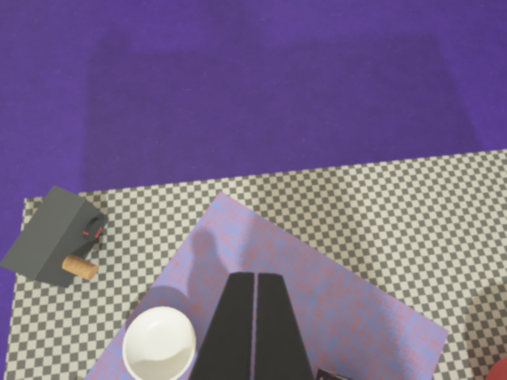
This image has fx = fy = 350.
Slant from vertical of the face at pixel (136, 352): 45°
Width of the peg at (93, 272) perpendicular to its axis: 2 centimeters
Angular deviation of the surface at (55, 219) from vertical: 90°
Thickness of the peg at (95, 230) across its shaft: 3 centimeters
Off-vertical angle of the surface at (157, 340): 90°
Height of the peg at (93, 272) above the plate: 3 centimeters
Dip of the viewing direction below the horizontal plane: 68°
